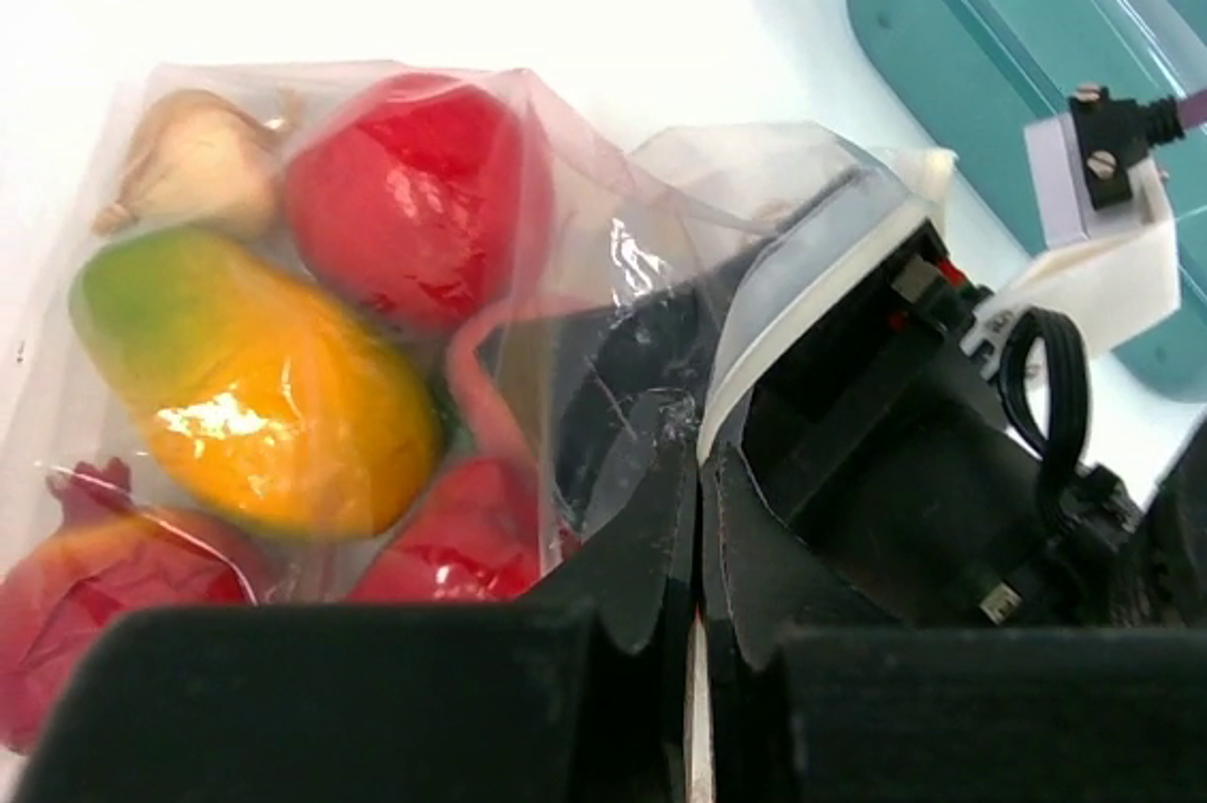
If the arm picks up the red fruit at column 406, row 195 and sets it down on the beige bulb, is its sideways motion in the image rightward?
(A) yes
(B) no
(B) no
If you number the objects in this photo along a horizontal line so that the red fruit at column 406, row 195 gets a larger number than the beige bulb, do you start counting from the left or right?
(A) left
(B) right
(A) left
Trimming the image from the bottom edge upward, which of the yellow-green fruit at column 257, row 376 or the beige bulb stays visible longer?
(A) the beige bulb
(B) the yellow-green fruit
(A) the beige bulb
